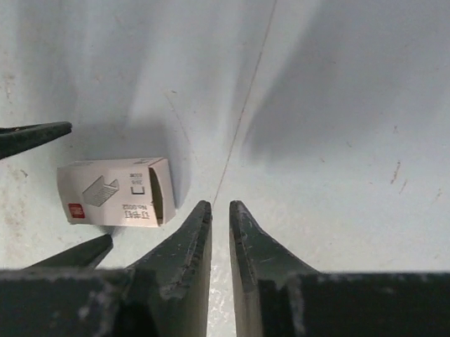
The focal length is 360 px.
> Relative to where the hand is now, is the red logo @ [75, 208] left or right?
left
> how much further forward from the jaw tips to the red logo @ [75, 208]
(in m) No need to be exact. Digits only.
0.02
